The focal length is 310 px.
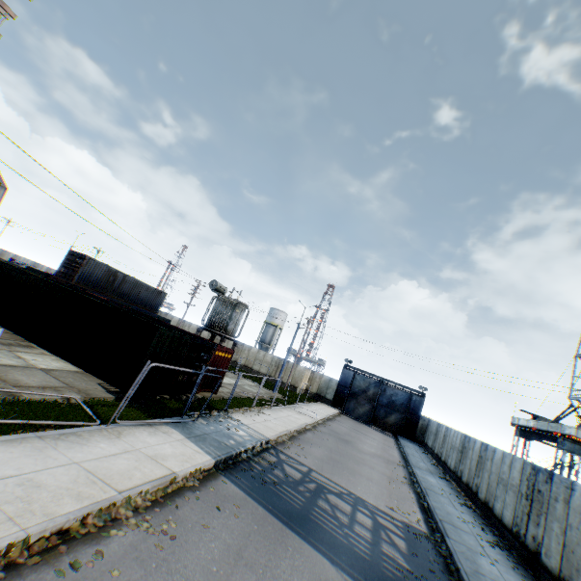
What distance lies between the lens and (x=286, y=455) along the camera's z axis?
1393 cm

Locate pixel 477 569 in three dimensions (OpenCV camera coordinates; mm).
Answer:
(5621, 8391, 9276)

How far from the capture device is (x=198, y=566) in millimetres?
5584

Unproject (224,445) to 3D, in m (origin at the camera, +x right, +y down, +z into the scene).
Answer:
(-2.43, 5.70, 11.46)

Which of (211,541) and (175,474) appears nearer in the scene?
(211,541)

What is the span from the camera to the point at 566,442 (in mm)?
25689

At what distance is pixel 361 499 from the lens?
1203cm

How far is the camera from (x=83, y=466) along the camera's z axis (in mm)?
6847

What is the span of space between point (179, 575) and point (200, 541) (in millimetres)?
1064

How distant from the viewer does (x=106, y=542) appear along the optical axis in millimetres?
5324

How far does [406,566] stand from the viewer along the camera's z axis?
8.34 m

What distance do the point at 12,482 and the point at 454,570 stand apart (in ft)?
37.4

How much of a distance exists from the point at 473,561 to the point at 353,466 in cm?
707

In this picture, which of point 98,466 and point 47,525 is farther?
point 98,466

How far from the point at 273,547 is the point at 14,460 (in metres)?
5.61

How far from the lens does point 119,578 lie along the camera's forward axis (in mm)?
4761

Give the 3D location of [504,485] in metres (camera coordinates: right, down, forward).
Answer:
(10.08, 9.16, 14.46)

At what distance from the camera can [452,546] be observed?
10.3m

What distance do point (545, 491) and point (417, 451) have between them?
2195cm

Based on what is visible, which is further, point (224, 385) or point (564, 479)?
point (224, 385)

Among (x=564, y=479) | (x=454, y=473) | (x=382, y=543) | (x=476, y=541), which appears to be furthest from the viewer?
(x=454, y=473)

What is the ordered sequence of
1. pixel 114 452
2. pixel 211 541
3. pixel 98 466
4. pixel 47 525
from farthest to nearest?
pixel 114 452
pixel 98 466
pixel 211 541
pixel 47 525

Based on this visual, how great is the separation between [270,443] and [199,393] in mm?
6052
